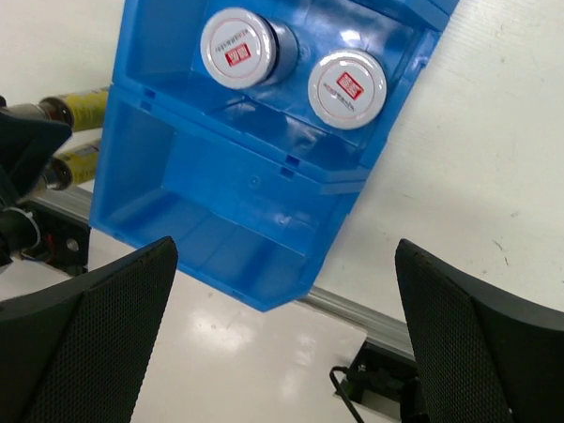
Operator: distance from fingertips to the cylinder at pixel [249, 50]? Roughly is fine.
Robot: about 20 centimeters
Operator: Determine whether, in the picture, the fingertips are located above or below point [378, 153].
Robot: below
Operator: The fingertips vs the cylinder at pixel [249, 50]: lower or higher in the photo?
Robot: lower
